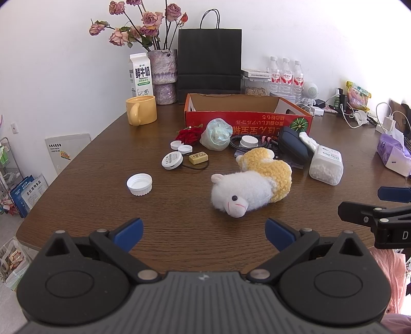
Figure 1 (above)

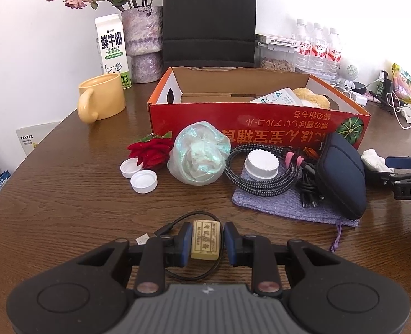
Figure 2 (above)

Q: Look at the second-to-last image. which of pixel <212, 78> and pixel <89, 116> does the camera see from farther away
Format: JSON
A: {"estimate": "pixel <89, 116>"}
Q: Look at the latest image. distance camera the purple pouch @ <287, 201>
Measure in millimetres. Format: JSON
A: {"estimate_mm": 200}
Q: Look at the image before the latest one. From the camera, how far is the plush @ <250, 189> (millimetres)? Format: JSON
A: {"estimate_mm": 235}
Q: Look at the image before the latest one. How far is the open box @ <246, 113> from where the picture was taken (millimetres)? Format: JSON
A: {"estimate_mm": 422}
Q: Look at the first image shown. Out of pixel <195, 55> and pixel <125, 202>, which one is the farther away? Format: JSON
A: {"estimate": "pixel <195, 55>"}
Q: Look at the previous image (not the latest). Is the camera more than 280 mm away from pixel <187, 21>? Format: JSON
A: {"estimate": true}
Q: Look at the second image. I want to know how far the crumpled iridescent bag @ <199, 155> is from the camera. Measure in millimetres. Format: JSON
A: {"estimate_mm": 192}
